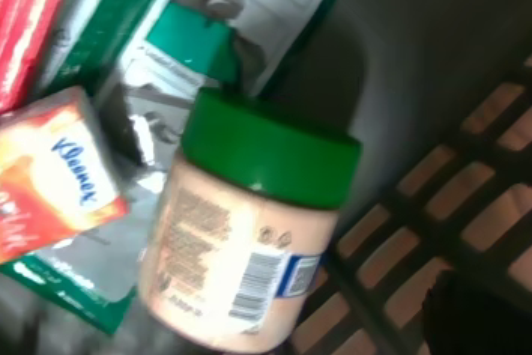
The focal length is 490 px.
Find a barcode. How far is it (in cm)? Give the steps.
Location: (260, 279)
Edge pixels: (245, 319), (269, 254)
Span in pixels = √((269 − 245)² + (319 − 254)²) = 69 px
Real span ≈ 2.3 cm
Depth = focal length × real span / span in pixels = 490 × 2.3 / 69 = 16.3 cm
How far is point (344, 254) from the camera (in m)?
0.204
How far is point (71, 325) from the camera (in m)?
0.233
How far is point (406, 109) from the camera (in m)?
0.214
